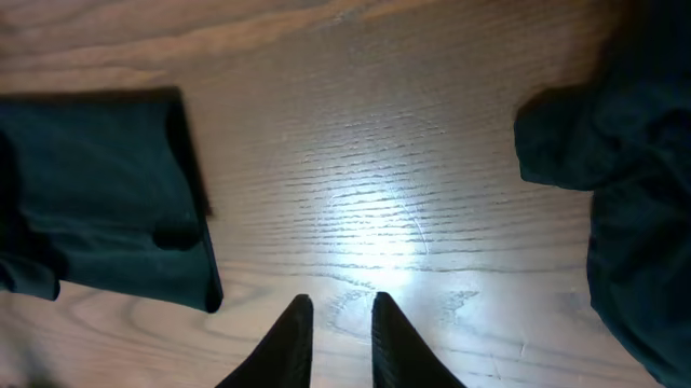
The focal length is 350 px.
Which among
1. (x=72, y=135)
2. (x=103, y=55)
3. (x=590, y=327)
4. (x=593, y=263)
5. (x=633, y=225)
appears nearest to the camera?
(x=633, y=225)

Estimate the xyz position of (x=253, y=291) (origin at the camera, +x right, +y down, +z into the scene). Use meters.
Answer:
(-0.076, 0.084, 0.297)

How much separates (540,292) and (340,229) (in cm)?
13.5

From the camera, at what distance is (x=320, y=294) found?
10.86 inches

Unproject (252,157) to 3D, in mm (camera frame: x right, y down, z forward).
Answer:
(-63, -24, 246)

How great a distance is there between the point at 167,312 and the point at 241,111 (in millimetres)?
231

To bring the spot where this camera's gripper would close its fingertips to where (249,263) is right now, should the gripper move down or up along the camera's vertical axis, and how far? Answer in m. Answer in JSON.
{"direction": "down", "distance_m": 0.023}

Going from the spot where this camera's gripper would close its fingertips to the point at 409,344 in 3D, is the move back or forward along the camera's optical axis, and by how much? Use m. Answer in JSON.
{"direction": "back", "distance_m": 0.029}

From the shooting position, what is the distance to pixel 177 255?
0.296 m

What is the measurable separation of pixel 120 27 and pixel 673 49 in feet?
0.987

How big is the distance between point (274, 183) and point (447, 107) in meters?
0.126

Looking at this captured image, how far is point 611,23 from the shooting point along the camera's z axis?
160mm

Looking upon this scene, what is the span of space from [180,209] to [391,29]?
19.5 centimetres

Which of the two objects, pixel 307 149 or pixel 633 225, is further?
pixel 307 149

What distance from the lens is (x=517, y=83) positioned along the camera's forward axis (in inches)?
7.11

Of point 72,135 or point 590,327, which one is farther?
point 72,135

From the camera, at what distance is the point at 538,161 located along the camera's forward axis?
17.3 centimetres

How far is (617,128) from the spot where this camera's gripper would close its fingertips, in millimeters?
138

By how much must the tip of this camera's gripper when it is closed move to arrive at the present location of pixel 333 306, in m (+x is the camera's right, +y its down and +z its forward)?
(-0.007, 0.056, 0.182)

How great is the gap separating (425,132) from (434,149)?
0.45 inches

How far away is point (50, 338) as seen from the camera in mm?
442

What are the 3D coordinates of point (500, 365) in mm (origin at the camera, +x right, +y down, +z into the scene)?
(114, 125, 250)

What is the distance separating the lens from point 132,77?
250 mm

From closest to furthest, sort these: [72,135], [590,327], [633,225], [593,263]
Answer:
[633,225], [593,263], [590,327], [72,135]

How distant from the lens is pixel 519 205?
0.668ft

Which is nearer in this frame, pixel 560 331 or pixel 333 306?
pixel 560 331

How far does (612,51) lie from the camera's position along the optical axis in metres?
0.163
